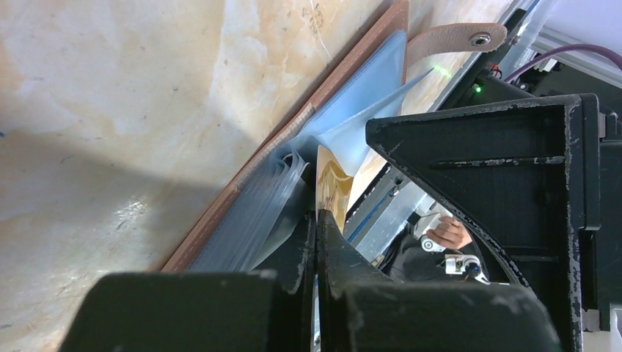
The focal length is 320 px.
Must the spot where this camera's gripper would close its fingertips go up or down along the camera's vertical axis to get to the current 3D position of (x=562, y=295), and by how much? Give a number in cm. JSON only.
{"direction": "down", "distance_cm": 2.6}

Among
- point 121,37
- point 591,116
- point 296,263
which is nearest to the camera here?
point 121,37

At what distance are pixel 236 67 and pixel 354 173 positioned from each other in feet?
0.35

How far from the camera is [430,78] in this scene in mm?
245

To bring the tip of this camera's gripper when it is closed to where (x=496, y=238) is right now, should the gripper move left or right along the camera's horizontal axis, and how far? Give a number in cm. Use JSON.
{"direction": "right", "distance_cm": 7.7}

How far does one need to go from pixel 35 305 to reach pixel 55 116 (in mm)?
57

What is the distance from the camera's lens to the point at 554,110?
122 millimetres

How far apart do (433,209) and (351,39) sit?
78.4cm

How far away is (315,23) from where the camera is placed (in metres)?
0.10

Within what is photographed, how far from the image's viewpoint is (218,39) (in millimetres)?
77

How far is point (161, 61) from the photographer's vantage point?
0.228ft

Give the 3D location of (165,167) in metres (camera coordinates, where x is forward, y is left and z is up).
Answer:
(0.089, 0.043, 0.002)

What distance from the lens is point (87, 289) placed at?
94 millimetres

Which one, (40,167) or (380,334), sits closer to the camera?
(380,334)

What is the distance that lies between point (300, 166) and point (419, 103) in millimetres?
173

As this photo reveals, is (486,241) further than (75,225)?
Yes

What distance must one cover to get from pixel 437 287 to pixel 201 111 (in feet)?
0.25

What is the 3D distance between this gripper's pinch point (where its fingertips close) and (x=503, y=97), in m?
0.27

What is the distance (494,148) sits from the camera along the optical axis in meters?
0.13

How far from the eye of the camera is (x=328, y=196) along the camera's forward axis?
154mm

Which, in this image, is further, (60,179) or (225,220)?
(225,220)

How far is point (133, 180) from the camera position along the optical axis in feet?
0.27

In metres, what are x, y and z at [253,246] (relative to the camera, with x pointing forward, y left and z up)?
(0.120, 0.024, -0.027)

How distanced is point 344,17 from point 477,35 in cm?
9.2

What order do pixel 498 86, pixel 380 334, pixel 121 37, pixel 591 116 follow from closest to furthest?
pixel 380 334, pixel 121 37, pixel 591 116, pixel 498 86

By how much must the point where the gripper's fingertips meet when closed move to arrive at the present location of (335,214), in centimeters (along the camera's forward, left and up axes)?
(2.1, -1.0, -0.1)

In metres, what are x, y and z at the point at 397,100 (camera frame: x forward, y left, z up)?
(0.168, -0.043, 0.040)
